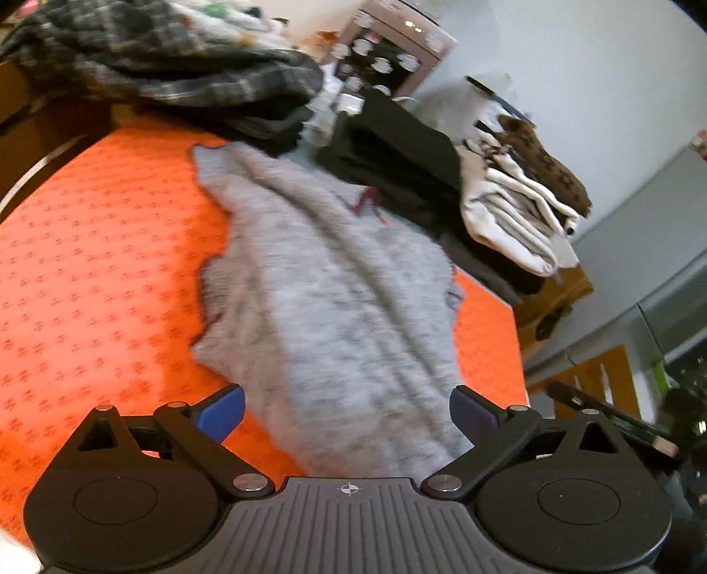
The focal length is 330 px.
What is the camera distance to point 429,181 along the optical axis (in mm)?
511

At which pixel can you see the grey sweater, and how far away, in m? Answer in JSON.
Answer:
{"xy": [335, 282], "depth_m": 0.196}

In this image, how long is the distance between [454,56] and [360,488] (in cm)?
122.3

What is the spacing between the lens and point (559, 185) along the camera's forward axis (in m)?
0.499

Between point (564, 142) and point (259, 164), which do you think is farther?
point (564, 142)

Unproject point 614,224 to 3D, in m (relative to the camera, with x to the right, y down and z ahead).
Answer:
(1.212, -0.386, 1.127)

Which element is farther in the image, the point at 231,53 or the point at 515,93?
the point at 515,93

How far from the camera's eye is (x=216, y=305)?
0.257 metres

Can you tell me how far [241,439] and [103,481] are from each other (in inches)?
8.18

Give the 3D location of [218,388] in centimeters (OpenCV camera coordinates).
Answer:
(-11.1, 6.7, 25.8)

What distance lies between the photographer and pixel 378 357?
0.563ft

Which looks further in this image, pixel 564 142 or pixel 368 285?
pixel 564 142

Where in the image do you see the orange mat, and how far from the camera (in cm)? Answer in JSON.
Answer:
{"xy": [97, 247], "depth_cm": 25.4}

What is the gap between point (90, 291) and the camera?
23.2 centimetres

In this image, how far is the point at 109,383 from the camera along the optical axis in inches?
8.21

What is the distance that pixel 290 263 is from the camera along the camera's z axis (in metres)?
0.193

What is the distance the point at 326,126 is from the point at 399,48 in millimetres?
364

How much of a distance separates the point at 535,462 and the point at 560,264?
4.259 feet

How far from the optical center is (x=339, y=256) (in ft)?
0.709
